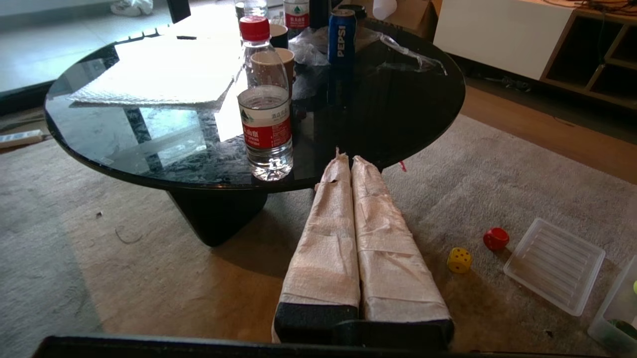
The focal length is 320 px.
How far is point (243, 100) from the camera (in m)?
0.389
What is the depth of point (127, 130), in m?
0.576
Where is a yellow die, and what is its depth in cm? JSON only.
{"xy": [458, 259], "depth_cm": 85.5}
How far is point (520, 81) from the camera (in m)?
1.771
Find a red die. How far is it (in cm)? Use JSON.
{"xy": [496, 239], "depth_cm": 90.8}
